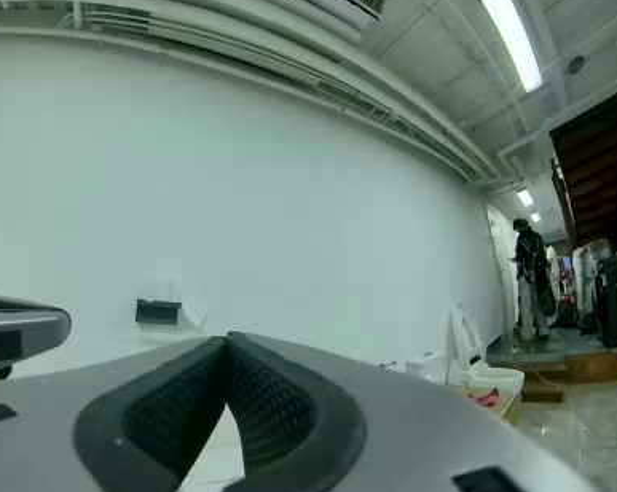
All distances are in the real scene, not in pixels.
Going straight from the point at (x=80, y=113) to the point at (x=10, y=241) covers 71 centimetres.
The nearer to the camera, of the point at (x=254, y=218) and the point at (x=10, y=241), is the point at (x=10, y=241).
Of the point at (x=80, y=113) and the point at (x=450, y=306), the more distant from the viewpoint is the point at (x=450, y=306).
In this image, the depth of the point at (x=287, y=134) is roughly 150 centimetres.
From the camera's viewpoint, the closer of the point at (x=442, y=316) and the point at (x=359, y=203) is the point at (x=359, y=203).
